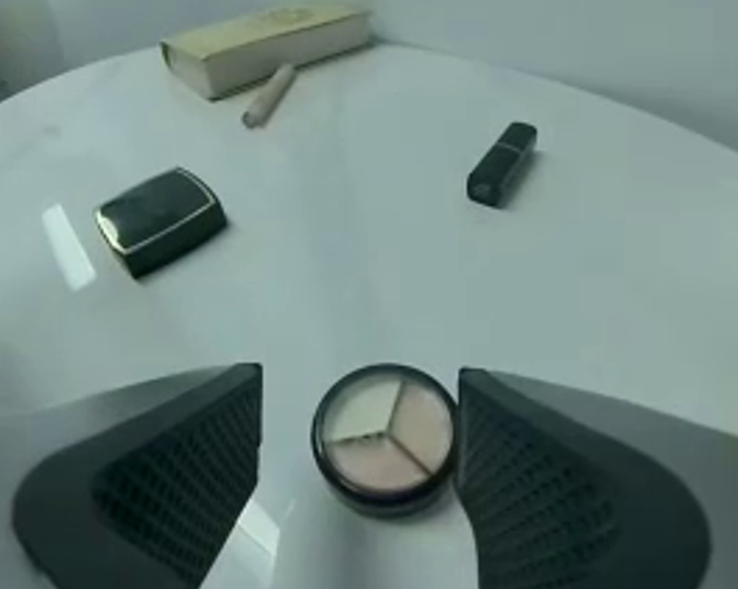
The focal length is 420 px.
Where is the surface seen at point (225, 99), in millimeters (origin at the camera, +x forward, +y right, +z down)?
(374, -145, -189)

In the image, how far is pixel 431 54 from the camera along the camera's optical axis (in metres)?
0.420

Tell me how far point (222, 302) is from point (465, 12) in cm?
37.6

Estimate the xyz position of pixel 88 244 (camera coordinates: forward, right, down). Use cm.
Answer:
(24.0, -17.8, -2.4)

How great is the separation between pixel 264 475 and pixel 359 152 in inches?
8.61

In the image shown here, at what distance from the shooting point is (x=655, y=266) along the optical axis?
200mm

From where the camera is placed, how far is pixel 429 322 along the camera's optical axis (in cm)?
19.3

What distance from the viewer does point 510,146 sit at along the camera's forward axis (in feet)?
0.808

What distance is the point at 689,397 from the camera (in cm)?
15.5

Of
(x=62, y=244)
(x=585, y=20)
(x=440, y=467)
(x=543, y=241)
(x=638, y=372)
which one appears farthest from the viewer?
(x=585, y=20)

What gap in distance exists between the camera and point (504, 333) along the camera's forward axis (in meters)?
0.186

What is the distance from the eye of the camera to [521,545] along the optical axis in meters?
0.079

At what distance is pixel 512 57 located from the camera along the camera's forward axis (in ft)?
1.203

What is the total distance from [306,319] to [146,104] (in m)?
0.346

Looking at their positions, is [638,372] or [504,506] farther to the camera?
[638,372]

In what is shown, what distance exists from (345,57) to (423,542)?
0.464 metres

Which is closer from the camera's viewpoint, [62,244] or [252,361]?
[252,361]

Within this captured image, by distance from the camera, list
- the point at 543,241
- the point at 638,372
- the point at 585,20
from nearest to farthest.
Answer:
the point at 638,372
the point at 543,241
the point at 585,20

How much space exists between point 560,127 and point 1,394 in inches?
15.49

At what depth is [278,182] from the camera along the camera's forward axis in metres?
0.272

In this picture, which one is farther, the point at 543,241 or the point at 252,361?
the point at 543,241

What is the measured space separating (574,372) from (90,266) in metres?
0.258

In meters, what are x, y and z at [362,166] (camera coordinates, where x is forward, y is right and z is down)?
(0.279, -0.005, -0.087)
